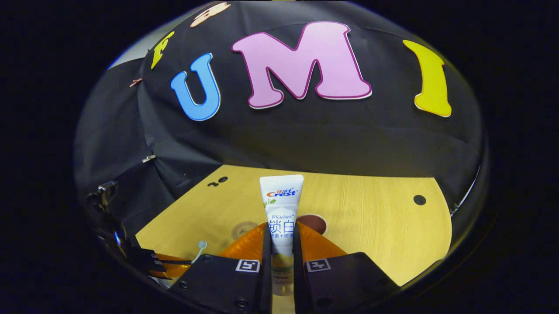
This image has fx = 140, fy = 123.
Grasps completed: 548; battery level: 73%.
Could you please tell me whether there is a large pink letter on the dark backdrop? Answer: Yes, there is a large pink letter on the dark backdrop.
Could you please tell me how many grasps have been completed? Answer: 548 grasps
Which is nearer in depth, the white toothpaste tube at (282, 205) or the spot at pixel (307, 206)? Answer: white toothpaste tube at (282, 205)
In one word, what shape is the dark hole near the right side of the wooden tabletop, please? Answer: Round
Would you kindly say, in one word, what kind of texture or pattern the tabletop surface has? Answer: Woodgrain
